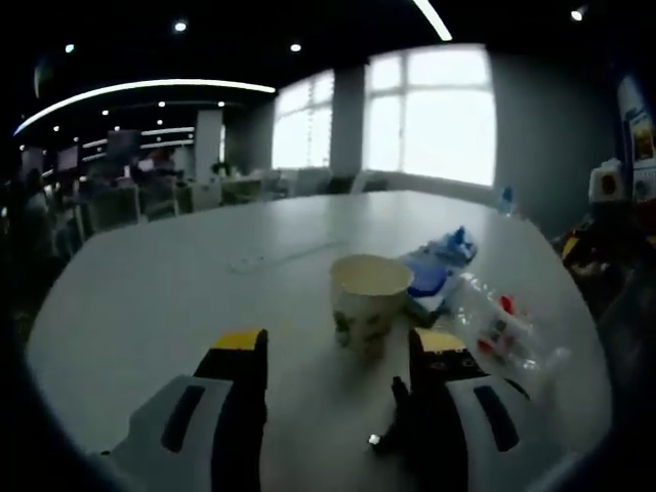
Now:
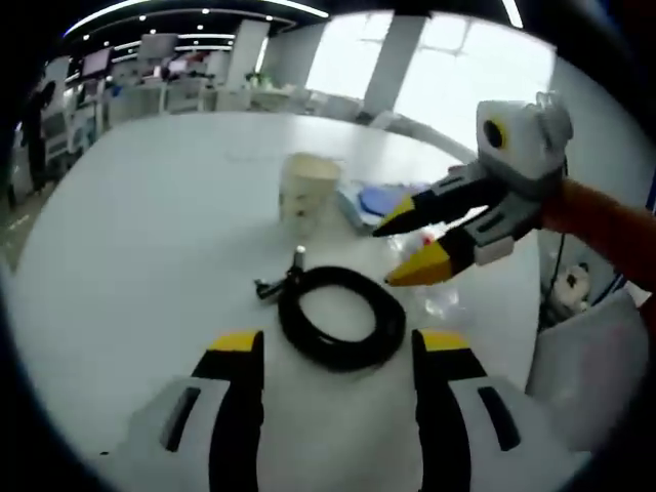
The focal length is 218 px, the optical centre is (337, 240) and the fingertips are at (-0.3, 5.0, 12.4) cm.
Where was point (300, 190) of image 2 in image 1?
[371, 311]
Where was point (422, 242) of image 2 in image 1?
[500, 304]
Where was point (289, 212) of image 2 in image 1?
[358, 338]
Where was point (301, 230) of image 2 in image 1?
[372, 350]
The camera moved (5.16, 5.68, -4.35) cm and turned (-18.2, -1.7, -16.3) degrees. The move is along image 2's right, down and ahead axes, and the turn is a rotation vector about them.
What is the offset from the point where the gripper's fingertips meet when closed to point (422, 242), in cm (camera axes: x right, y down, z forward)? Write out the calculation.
In image 1: (500, 304)
Lens distortion: too large to triangulate
Estimated depth ≈ 22.0 cm
Right of the camera ≈ 9.1 cm
Down from the camera ≈ 0.2 cm
Offset = (right, down, depth) − fingertips = (9.1, 0.2, 22.0) − (-0.3, 5.0, 12.4) = (9.4, -4.8, 9.6) cm
Is that point where the fingertips would close? no
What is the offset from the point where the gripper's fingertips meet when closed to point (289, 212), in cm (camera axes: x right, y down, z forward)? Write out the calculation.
In image 1: (358, 338)
Lens distortion: too large to triangulate
Estimated depth ≈ 22.4 cm
Right of the camera = (x − centre x) × depth / focal length = (289 − 337) × 22.4 / 218 = -4.9 cm
Down from the camera = (y − centre y) × depth / focal length = (212 − 240) × 22.4 / 218 = -2.9 cm
Offset = (right, down, depth) − fingertips = (-4.9, -2.9, 22.4) − (-0.3, 5.0, 12.4) = (-4.6, -7.9, 10.0) cm
Is that point where the fingertips would close? no
